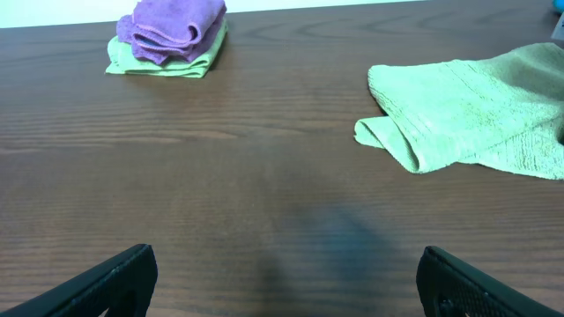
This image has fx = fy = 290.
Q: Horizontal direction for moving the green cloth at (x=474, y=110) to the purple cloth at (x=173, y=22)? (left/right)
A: left
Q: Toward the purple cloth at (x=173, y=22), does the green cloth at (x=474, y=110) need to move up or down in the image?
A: up
